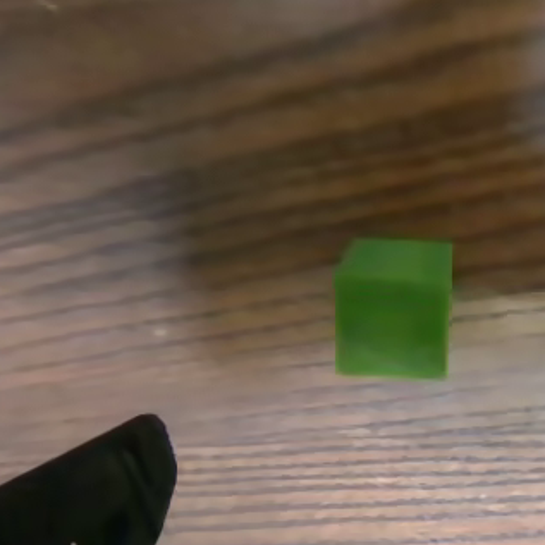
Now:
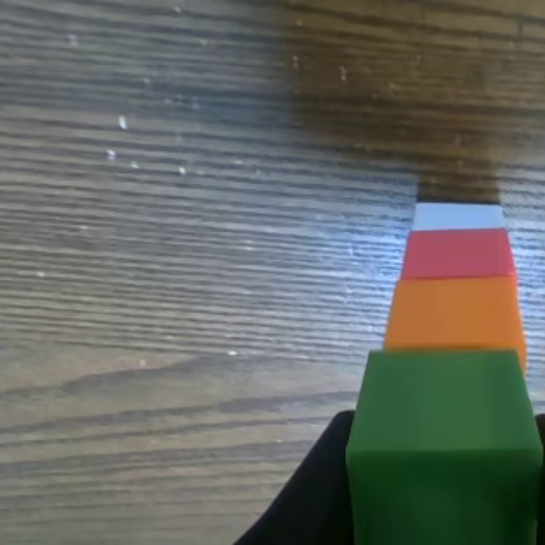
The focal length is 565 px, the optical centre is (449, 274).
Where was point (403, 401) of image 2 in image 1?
moved
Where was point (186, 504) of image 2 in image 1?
[46, 317]
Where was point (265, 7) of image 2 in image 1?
out of view
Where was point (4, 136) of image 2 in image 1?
out of view
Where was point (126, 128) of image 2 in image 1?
out of view
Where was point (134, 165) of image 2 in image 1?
out of view
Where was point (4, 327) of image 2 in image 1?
out of view
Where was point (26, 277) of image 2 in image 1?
out of view
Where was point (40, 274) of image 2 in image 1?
out of view
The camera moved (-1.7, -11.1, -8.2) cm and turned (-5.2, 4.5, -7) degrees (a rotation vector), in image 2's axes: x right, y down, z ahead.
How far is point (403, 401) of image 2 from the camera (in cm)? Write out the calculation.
Same point in image 1: it moved, so can't triangulate
Estimated depth ≈ 8.4 cm
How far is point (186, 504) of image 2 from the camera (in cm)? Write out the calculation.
Same point in image 1: (46, 317)
Lens distortion: small
Without the rotation = (46, 317) rotated by (5.2, -4.5, 7) degrees = (-25, 211)
Disparity in y = 211 − 504 = -293 px
Pixels from centre = 211 − 274 = -63 px
Depth = (focal length × move down − pixels from centre × move ahead) / disparity = (565 × (-11.1) − (-63) × (-8.2)) / (-293) = (-6271.5 − 516.6) / (-293) = -6788.1 / (-293) = 23.2 cm
